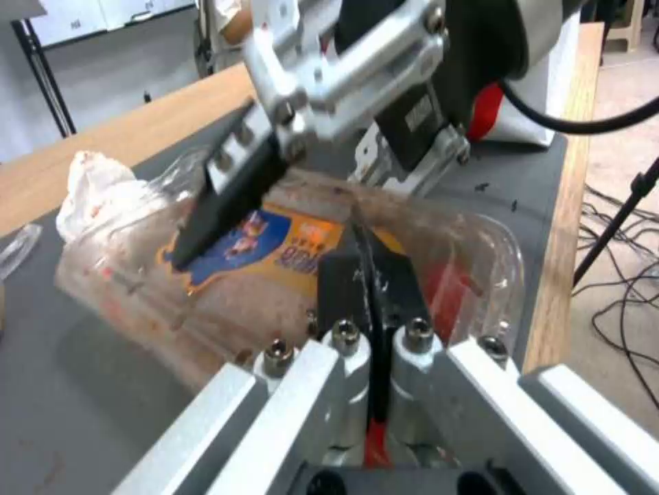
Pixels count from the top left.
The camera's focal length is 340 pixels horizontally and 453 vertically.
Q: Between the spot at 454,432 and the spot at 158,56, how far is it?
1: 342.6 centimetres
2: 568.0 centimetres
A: 1
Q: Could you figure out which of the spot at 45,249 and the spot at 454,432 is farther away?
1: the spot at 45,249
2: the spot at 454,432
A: 1
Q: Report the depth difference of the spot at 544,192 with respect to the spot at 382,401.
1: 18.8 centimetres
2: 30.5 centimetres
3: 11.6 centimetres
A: 3
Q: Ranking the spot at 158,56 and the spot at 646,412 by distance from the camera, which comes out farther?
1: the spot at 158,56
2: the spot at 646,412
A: 1
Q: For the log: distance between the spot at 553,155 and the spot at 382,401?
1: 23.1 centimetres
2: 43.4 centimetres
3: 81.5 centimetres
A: 1
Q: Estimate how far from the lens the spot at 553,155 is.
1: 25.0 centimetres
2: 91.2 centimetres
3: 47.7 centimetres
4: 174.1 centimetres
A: 1
